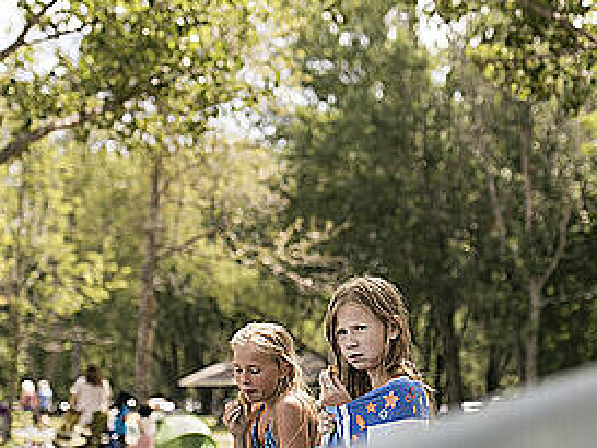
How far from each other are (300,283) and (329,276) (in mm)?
4218

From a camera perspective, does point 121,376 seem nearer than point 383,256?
No

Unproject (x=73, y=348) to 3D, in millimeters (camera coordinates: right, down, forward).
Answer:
(-4186, 2327, 23826)

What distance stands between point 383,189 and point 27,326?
6.49 meters

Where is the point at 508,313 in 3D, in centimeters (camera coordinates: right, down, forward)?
(339, 145, 2032)

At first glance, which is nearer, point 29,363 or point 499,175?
point 499,175

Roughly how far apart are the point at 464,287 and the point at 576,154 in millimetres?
2878

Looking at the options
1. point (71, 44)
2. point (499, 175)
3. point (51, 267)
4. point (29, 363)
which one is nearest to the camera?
point (71, 44)

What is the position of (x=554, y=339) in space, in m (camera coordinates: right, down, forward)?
(4.35, 1.97, 21.34)

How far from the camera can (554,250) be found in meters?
20.6

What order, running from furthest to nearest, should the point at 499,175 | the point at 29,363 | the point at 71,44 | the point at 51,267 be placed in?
1. the point at 29,363
2. the point at 499,175
3. the point at 51,267
4. the point at 71,44

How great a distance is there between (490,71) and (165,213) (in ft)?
30.2

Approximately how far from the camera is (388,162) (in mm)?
21809

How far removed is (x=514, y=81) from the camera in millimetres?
8856

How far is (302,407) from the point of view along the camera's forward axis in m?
2.58

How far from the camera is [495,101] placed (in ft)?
67.4

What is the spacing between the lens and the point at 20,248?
16.7 m

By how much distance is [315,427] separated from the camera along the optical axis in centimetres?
260

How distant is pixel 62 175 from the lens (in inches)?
728

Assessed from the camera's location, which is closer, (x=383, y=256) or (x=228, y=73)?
(x=228, y=73)

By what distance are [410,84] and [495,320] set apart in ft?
13.7

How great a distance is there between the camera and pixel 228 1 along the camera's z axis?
8086 millimetres

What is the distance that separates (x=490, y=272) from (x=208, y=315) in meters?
6.70
